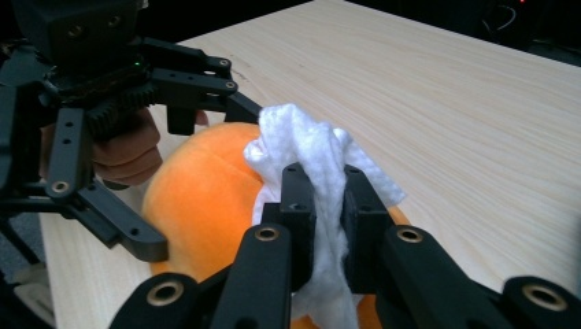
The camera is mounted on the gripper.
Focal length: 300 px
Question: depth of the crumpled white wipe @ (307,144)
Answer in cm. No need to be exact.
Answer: 10 cm

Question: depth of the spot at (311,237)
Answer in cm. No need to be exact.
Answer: 7 cm

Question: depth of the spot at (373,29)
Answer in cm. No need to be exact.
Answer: 51 cm

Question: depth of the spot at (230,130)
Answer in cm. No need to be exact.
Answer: 13 cm

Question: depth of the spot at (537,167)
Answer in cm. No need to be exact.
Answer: 26 cm

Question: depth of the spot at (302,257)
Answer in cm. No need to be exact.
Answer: 7 cm

